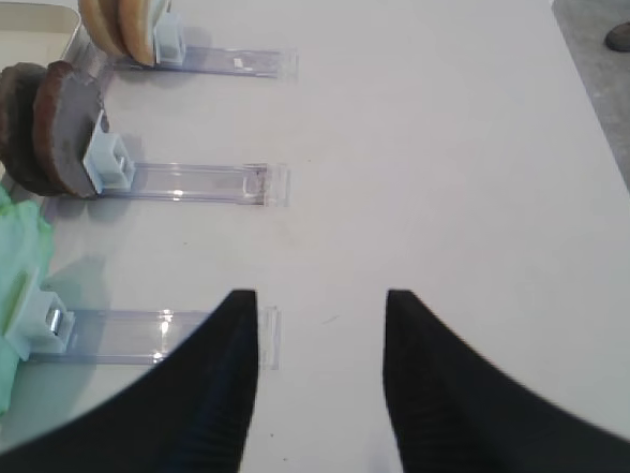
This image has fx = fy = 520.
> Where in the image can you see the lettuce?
3,287
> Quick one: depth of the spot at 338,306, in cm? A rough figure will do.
35 cm.
